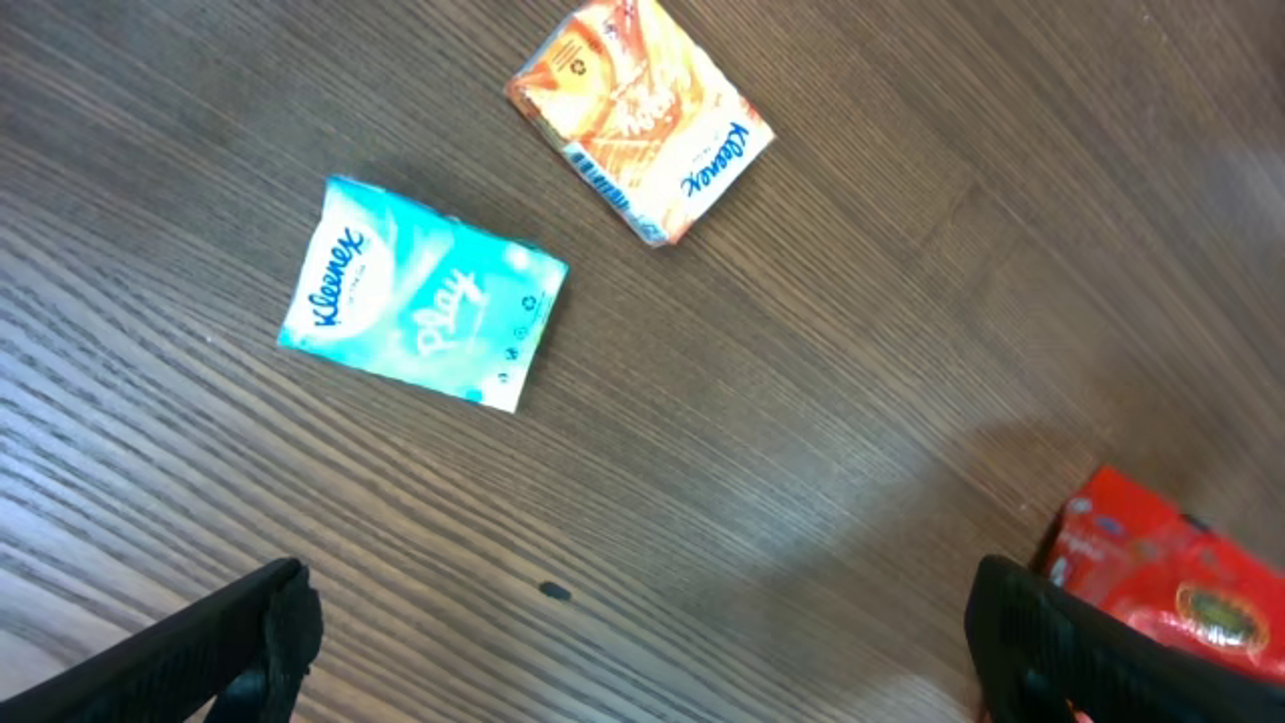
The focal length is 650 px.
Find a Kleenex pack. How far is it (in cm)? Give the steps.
Pixel: (426, 294)
Endpoints: (306, 259), (539, 334)
Span in the image = sqrt((539 - 306)^2 + (334 - 259)^2) = 245 px
True span ≈ 6.9 cm
Depth = focal length * true span / span in the image = 650 * 6.9 / 245 = 18.3 cm
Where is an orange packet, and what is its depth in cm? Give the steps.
Pixel: (623, 91)
Endpoints: (578, 173), (702, 49)
Span in the image = sqrt((702 - 578)^2 + (173 - 49)^2) = 175 px
True span ≈ 5.5 cm
Depth = focal length * true span / span in the image = 650 * 5.5 / 175 = 20.4 cm
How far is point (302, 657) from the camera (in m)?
0.09
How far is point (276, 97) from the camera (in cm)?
19.8
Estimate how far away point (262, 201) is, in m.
0.20
